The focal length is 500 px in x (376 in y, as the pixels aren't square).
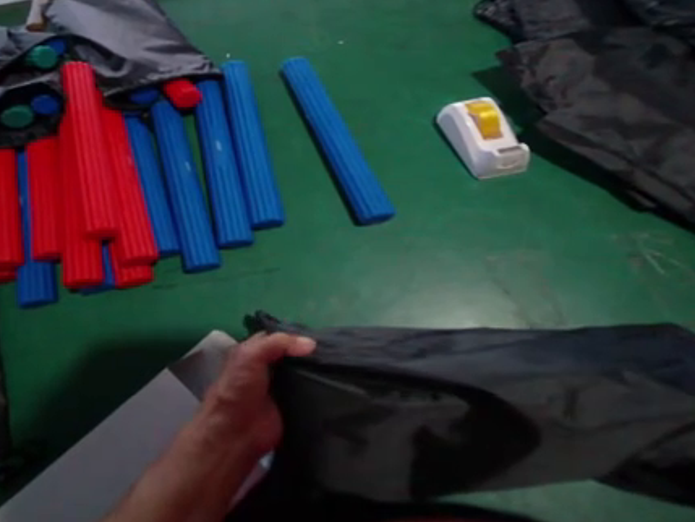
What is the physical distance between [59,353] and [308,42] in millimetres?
609

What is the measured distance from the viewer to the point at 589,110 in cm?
56.5

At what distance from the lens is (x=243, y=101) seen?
58.9 cm

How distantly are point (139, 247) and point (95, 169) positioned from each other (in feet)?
0.391

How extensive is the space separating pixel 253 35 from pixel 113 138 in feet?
1.084

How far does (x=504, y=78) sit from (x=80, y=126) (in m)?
0.521

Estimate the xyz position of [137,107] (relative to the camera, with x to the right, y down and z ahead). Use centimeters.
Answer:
(-26.0, -24.3, 55.8)

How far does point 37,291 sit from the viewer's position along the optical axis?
0.509 meters

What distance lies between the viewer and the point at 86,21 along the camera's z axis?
585 mm

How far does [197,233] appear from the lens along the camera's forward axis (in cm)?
53.9

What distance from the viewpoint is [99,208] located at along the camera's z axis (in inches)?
18.40

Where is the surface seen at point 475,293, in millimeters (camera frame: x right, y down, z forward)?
(119, 34, 561)

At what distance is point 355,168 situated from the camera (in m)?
0.565

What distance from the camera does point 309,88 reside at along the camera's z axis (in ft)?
1.946

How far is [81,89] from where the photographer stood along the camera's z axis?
50.9 centimetres

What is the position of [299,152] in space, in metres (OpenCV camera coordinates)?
(-0.054, -0.168, 0.595)

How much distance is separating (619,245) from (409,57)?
37.9 centimetres
